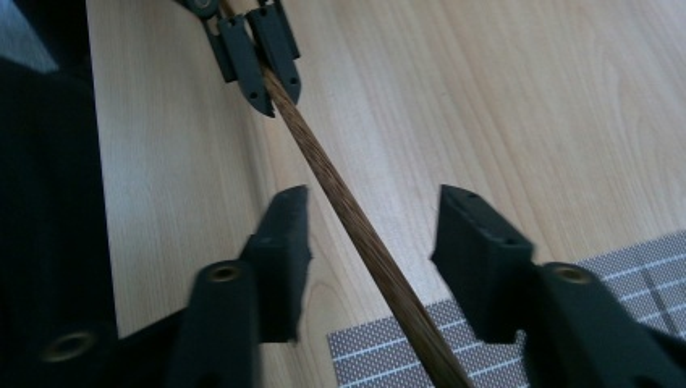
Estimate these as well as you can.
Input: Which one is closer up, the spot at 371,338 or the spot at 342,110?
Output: spot at 371,338
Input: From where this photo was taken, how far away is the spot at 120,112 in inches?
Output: 7.9
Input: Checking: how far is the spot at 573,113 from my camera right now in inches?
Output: 9.0
